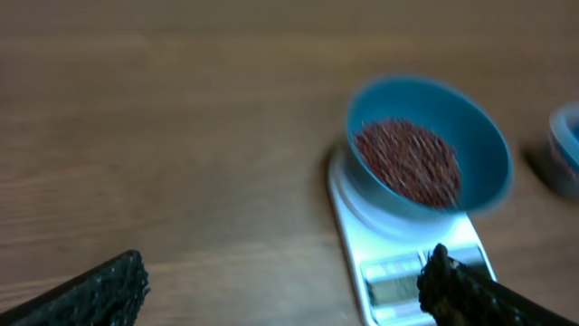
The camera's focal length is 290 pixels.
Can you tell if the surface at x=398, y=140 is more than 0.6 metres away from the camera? no
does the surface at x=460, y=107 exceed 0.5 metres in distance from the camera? no
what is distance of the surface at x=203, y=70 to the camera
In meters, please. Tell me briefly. Maybe 0.449 metres.
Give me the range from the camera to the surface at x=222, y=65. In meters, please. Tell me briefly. Around 0.460 metres.
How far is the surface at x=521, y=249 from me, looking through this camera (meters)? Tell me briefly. 0.351 metres from the camera.
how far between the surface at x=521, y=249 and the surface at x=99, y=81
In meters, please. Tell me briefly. Just about 0.594 metres.
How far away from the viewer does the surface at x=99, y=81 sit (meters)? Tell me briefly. The depth is 0.412 metres.
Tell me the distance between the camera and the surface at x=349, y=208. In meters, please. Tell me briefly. I'd estimate 0.325 metres.
